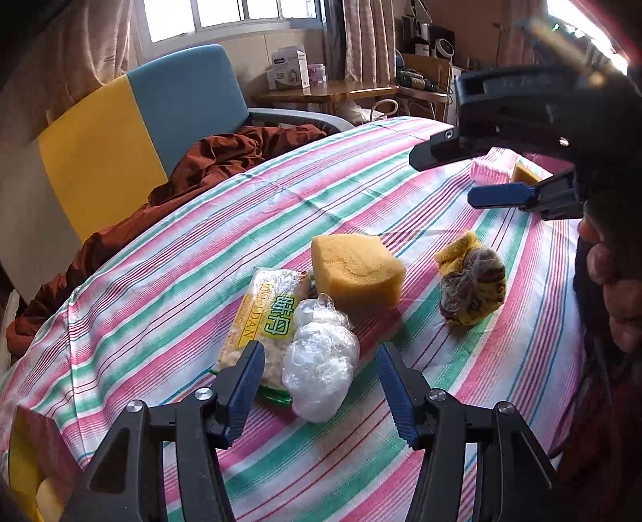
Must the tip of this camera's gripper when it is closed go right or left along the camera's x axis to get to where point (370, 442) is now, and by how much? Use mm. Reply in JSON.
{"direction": "right", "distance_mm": 32}

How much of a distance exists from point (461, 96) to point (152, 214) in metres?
0.401

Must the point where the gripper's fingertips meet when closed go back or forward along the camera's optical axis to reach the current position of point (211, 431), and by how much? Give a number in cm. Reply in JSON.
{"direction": "back", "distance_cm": 7.0}

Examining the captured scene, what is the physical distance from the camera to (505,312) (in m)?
0.170

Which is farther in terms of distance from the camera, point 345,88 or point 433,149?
point 345,88

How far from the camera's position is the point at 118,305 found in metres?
0.211

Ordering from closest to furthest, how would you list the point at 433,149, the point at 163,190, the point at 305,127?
the point at 433,149, the point at 163,190, the point at 305,127

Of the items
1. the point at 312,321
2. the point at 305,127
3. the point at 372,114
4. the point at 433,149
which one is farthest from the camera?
the point at 372,114

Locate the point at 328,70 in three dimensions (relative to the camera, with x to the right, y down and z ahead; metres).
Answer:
(0.053, -1.286, 1.098)

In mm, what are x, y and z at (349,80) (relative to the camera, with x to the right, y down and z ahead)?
(177, -1183, 1096)

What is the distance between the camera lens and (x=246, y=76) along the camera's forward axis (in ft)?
2.894

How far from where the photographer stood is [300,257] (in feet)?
0.770

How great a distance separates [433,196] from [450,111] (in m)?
2.060

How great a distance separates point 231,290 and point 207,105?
0.808 meters

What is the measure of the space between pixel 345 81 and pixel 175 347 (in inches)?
59.22

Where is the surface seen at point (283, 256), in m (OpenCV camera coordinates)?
(-0.034, -0.024, 0.237)

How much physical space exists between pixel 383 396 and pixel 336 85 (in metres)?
1.297

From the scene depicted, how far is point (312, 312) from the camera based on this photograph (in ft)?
0.497

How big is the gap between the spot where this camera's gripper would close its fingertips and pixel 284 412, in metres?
0.058

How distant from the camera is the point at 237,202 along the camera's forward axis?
0.307m

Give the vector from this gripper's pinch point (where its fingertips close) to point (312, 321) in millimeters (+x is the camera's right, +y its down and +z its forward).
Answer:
(-4, -10, 17)

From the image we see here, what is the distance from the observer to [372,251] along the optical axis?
0.180 metres

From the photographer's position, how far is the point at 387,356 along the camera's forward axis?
0.340 ft

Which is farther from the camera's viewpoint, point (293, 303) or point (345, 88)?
point (345, 88)

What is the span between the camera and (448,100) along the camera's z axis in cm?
117.1

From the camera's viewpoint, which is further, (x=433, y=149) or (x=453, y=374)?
(x=453, y=374)

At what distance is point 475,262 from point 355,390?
12.0 cm
